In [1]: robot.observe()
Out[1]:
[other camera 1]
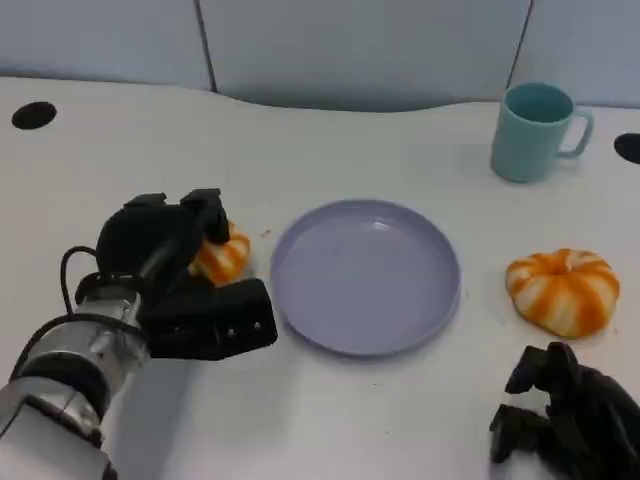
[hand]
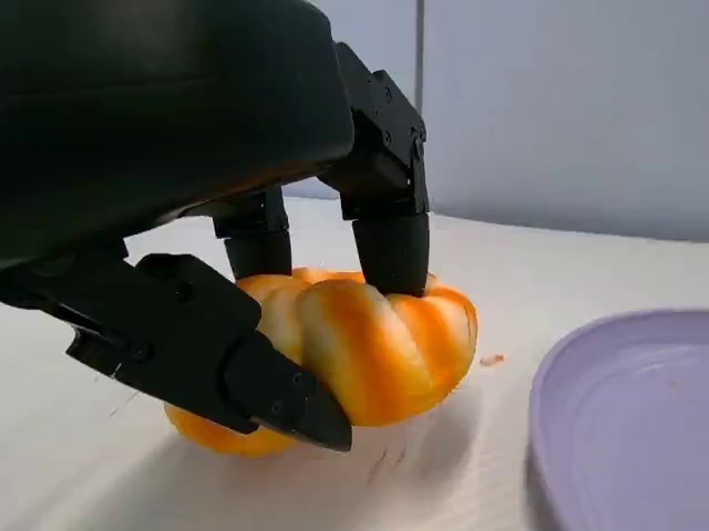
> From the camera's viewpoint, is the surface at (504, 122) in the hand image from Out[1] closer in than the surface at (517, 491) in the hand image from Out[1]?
no
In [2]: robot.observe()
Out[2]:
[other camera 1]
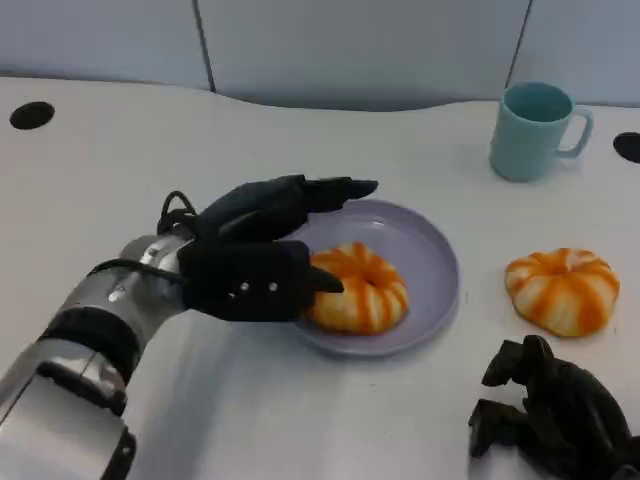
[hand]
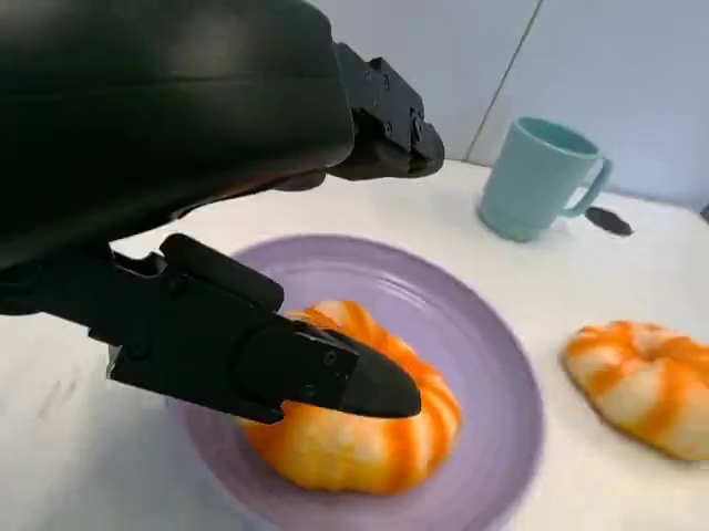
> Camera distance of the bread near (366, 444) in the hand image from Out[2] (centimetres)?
18.0
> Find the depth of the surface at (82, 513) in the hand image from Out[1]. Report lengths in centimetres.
15.1
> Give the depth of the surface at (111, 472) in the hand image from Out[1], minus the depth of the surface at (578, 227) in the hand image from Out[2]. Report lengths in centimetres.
-31.3
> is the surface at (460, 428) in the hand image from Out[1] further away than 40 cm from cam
no
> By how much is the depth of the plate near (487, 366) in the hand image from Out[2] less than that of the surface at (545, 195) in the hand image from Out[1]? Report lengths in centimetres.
14.1
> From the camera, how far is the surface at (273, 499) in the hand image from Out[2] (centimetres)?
18.7
